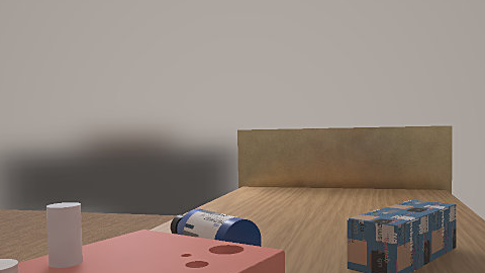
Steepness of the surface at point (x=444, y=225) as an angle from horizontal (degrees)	90°
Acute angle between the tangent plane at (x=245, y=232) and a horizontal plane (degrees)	90°
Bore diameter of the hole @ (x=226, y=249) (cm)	2.6 centimeters
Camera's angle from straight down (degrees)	89°
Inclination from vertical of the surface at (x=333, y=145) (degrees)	0°
